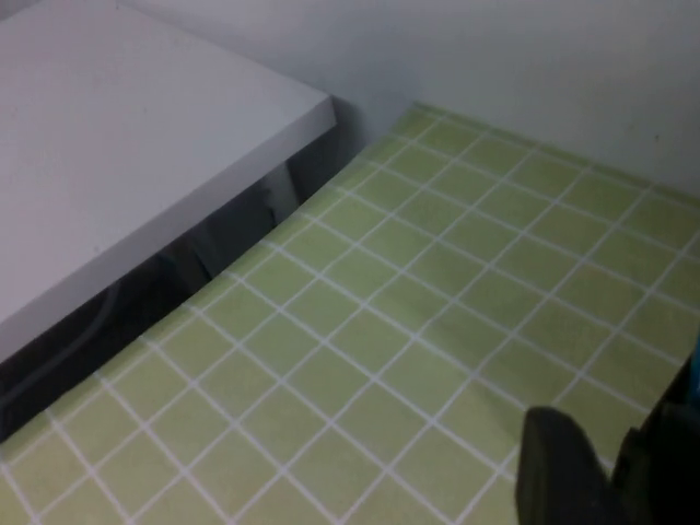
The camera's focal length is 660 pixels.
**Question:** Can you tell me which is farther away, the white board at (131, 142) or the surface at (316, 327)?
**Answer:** white board at (131, 142)

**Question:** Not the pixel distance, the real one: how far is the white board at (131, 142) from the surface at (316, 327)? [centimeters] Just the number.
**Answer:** 32.9

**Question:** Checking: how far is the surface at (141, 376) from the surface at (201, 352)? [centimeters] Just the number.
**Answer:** 4.4

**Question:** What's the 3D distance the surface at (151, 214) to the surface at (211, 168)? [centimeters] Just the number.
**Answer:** 7.4

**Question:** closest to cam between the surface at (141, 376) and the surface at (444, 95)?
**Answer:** surface at (141, 376)

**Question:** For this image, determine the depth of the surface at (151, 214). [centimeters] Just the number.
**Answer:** 58.1

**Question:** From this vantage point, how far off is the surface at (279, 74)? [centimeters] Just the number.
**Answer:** 72.5

